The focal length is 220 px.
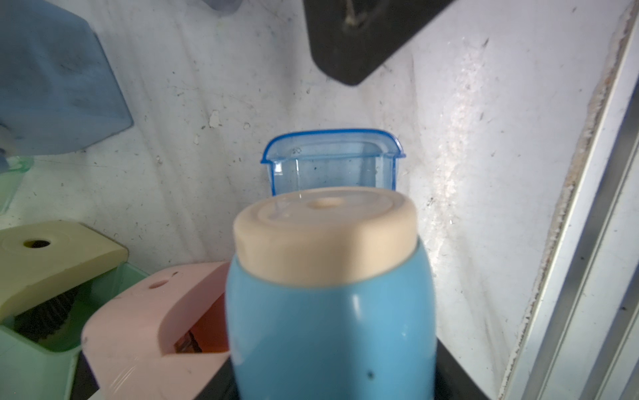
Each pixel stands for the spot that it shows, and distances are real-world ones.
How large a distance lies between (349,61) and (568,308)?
0.163 meters

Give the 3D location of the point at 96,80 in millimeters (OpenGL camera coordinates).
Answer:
(-109, 52, -104)

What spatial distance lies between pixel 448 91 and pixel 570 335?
14.3cm

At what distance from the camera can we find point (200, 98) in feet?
0.382

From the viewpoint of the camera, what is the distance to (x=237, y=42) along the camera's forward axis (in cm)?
10.9

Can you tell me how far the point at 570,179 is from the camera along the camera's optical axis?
0.107m

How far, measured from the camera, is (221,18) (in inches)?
4.23

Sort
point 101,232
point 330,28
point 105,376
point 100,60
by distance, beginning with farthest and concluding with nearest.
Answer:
point 101,232 → point 100,60 → point 105,376 → point 330,28

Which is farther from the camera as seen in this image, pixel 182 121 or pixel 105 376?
pixel 182 121

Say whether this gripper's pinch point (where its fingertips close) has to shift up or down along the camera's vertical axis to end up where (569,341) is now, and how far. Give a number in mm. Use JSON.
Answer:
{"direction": "down", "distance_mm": 23}

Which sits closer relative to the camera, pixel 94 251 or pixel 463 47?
pixel 463 47

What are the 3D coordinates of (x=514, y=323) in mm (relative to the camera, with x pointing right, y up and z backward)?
(102, -64, -126)

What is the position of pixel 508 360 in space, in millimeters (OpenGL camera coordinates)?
(103, -87, -131)

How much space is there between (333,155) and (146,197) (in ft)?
0.371

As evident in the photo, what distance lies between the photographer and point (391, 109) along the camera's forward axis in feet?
0.355

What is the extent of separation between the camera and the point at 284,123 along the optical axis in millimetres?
115

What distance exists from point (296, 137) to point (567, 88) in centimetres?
12.4

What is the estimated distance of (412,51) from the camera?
0.102 meters

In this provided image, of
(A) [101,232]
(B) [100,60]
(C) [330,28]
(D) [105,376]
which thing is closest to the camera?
(C) [330,28]

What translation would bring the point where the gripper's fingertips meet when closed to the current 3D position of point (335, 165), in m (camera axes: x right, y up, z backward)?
(0.002, 0.067, -0.021)

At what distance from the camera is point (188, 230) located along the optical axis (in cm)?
13.4

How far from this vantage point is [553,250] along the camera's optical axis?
0.115m

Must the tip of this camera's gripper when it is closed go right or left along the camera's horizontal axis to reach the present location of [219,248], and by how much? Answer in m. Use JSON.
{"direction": "left", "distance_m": 0.067}

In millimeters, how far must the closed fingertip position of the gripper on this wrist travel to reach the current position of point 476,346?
96

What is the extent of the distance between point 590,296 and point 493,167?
0.086 m

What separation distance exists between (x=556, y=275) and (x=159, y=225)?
0.224m

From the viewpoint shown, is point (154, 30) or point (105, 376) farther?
point (154, 30)
